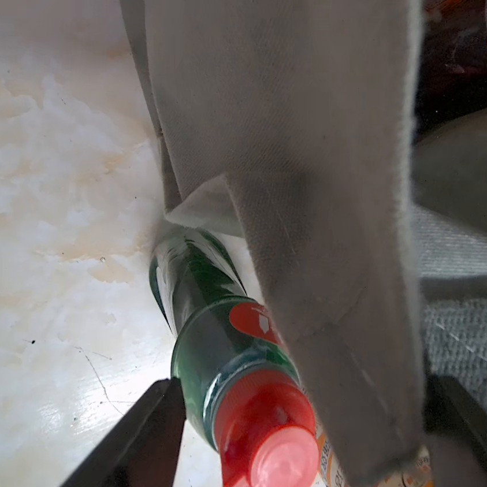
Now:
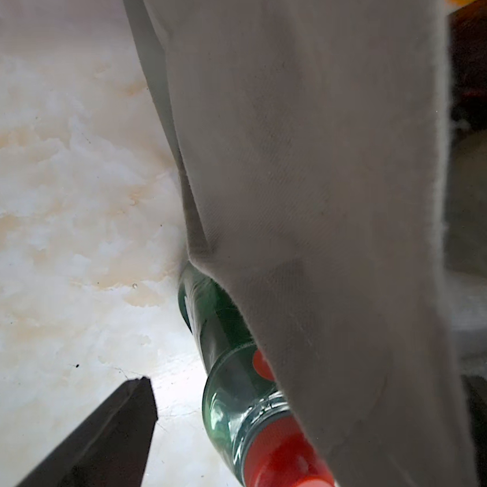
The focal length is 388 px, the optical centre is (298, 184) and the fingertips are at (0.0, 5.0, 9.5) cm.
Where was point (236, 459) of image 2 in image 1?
[206, 416]
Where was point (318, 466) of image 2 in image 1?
[296, 414]
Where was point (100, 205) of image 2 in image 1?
[71, 171]
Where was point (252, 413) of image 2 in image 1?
[227, 370]
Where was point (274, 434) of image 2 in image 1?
[250, 385]
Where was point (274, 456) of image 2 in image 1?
[249, 406]
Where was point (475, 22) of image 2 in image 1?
out of view
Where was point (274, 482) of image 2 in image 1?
[247, 431]
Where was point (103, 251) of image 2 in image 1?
[71, 220]
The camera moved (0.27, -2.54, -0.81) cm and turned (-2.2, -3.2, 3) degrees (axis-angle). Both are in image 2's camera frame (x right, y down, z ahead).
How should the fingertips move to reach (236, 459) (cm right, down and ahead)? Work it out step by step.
Same point in image 1: (206, 416)
Lens distortion: small
With the camera's turn undone = (206, 416) rotated by (2.2, 3.2, -3) degrees = (242, 398)
Disparity in y = 398 − 459 = -61 px
Pixels from centre = 398 − 184 = 214 px
Depth = (focal length × move down − pixels from centre × move ahead) / disparity = (388 × (-2.54) − 214 × (-0.81)) / (-61) = (-985.52 − (-173.34)) / (-61) = -812.18 / (-61) = 13.3 cm
Right of the camera ≈ -2.1 cm
Down from the camera ≈ 8.9 cm
From the fingertips = (right, down, depth) − fingertips = (-2.1, 8.9, 13.3) − (0.0, 5.0, 9.5) = (-2.1, 3.9, 3.8) cm
Between the fingers? no
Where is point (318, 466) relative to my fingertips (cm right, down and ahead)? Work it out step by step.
Same point in image 1: (296, 414)
Lens distortion: small
With the camera's turn undone = (296, 414) rotated by (2.2, 3.2, -3) degrees = (329, 394)
Disparity in y = 394 − 466 = -72 px
Pixels from centre = 394 − 184 = 210 px
Depth = (focal length × move down − pixels from centre × move ahead) / disparity = (388 × (-2.54) − 210 × (-0.81)) / (-72) = (-985.52 − (-170.1)) / (-72) = -815.42 / (-72) = 11.3 cm
Right of the camera ≈ 0.6 cm
Down from the camera ≈ 7.7 cm
From the fingertips = (right, down, depth) − fingertips = (0.6, 7.7, 11.3) − (0.0, 5.0, 9.5) = (0.6, 2.7, 1.8) cm
Between the fingers? no
